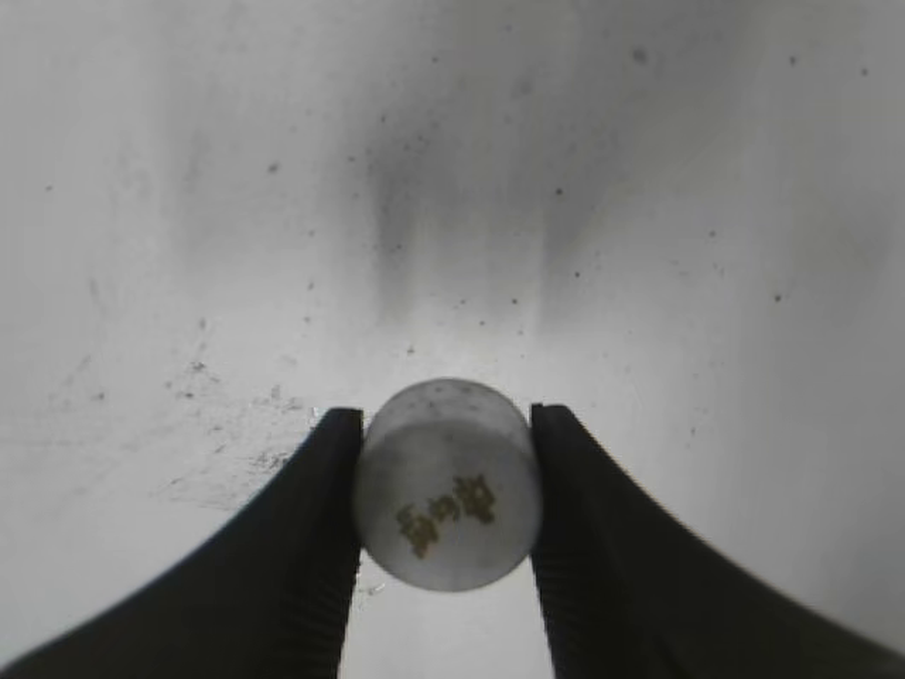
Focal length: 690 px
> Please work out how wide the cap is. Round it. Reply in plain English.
It measures about 3 cm.
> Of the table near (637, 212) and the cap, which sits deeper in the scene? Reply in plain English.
The table lies farther out.
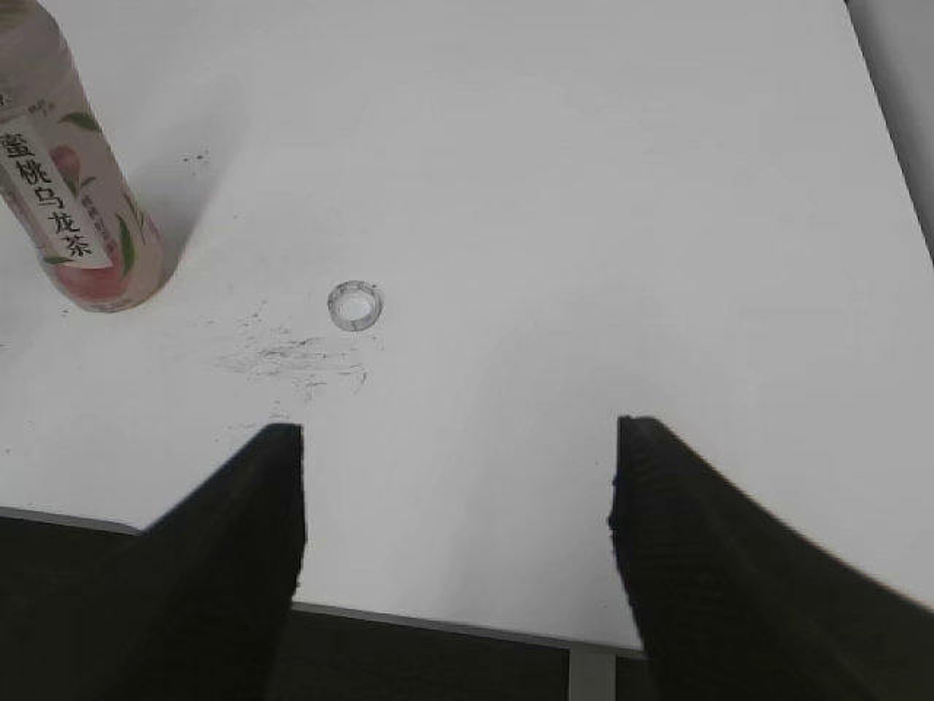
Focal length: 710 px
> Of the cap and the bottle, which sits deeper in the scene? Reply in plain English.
The cap lies farther out.
